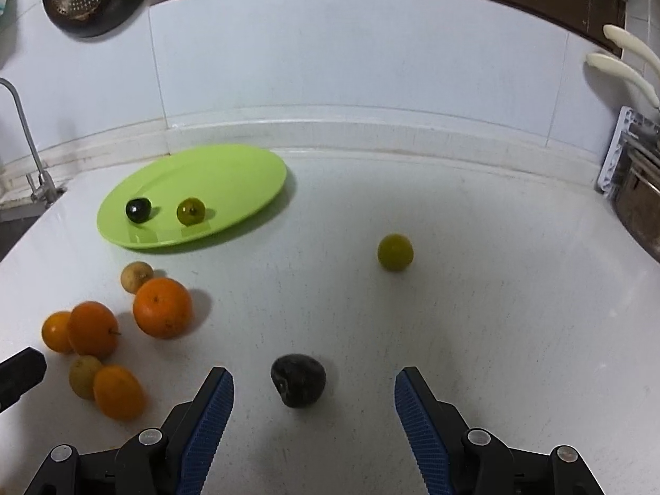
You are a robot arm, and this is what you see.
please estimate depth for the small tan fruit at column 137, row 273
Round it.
approx. 23 cm
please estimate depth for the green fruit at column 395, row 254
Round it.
approx. 24 cm
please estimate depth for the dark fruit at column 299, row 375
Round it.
approx. 16 cm
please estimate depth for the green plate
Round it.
approx. 35 cm
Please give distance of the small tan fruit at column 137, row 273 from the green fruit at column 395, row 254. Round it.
approx. 20 cm
